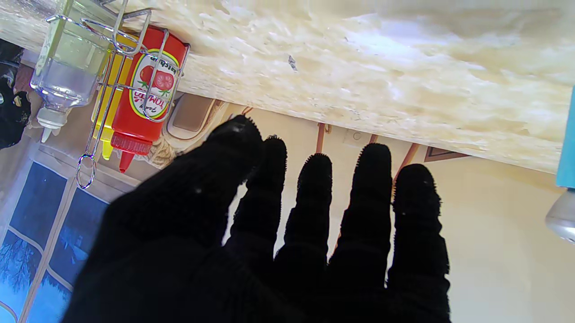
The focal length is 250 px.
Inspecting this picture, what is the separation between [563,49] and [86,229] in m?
0.848

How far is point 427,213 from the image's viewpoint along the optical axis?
0.113m

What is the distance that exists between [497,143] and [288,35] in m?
0.279

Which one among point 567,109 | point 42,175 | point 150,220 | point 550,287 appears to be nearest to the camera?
point 150,220

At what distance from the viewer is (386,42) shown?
6.50 inches

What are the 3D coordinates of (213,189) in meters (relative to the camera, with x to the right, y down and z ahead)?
(-0.020, 0.006, 0.068)

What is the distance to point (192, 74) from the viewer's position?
0.408m

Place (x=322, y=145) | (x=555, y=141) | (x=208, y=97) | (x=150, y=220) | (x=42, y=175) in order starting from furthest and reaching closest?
(x=42, y=175), (x=208, y=97), (x=322, y=145), (x=555, y=141), (x=150, y=220)

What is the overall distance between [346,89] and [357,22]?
11.4cm

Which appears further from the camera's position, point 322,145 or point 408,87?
point 322,145

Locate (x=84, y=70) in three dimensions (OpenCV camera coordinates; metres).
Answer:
(-0.197, -0.095, 0.239)

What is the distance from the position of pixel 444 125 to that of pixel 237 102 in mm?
386

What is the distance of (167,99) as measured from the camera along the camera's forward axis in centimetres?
27.3

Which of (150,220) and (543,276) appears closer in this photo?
(150,220)

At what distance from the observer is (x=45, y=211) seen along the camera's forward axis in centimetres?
70.2

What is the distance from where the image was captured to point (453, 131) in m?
0.293

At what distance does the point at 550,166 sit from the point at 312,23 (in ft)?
1.192

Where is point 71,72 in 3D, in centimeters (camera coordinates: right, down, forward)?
(-20.4, -8.9, 23.1)

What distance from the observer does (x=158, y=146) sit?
58.2 cm

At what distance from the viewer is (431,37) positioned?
0.145 meters

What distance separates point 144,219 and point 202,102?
57.2 centimetres

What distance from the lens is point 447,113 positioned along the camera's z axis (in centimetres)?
24.7

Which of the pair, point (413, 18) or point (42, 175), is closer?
point (413, 18)
